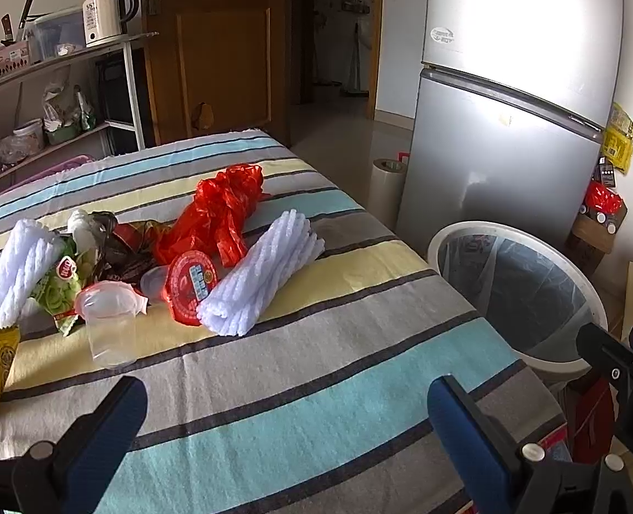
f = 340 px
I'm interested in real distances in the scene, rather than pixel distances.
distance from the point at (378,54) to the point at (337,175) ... 141.3 centimetres
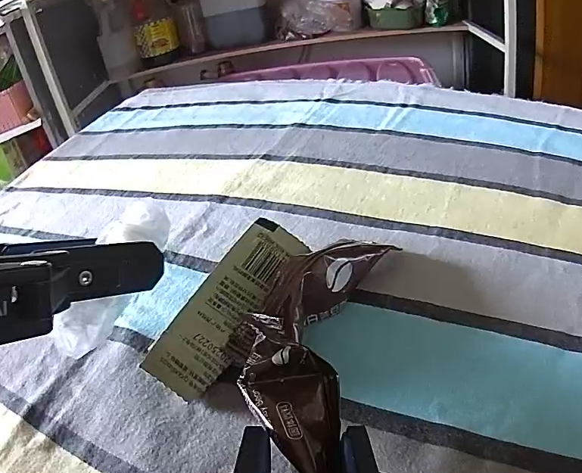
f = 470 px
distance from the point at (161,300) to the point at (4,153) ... 110.6 centimetres
